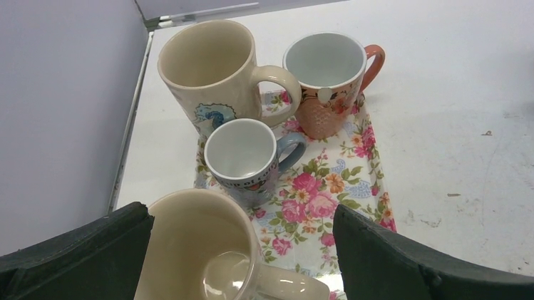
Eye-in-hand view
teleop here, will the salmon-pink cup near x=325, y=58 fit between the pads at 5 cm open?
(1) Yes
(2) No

(2)

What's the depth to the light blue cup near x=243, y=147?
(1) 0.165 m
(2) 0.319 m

(2)

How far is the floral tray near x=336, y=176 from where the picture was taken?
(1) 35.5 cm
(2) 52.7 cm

(1)

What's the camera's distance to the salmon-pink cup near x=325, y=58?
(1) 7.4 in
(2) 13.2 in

(2)

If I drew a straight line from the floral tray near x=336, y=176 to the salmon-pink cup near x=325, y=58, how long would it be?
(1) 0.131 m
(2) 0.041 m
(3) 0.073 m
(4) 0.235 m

(1)

